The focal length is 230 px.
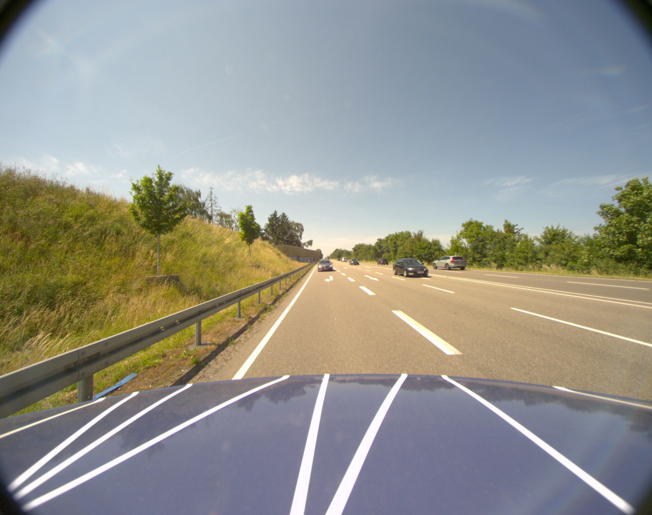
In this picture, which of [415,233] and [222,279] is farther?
[415,233]

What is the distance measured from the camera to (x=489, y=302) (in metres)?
8.05

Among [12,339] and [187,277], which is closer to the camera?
[12,339]

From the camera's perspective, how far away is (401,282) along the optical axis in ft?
49.6

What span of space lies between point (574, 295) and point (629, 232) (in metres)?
13.7

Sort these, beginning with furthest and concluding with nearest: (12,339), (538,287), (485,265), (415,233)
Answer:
1. (415,233)
2. (485,265)
3. (538,287)
4. (12,339)

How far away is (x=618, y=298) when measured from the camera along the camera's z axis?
8.14 metres

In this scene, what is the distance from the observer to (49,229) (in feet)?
28.0

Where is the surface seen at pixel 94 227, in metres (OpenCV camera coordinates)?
(-10.52, -1.45, 10.33)

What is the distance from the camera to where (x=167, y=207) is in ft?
35.7

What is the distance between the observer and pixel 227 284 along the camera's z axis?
1336cm

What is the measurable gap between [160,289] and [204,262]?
4442 mm

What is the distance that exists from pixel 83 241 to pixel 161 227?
2.75 m

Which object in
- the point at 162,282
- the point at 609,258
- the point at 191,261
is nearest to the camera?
the point at 162,282

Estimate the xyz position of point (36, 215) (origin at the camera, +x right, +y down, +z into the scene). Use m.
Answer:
(-11.05, -1.68, 8.70)

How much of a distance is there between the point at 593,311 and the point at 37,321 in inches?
596

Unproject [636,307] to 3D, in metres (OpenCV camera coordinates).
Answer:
(9.08, 1.40, 6.72)

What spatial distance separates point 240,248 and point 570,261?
30.5 m

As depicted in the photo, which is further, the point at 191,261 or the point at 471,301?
the point at 191,261

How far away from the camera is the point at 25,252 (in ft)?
25.1

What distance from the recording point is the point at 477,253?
31123 millimetres

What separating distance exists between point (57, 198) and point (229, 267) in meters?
8.23

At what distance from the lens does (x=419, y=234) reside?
50.2 meters
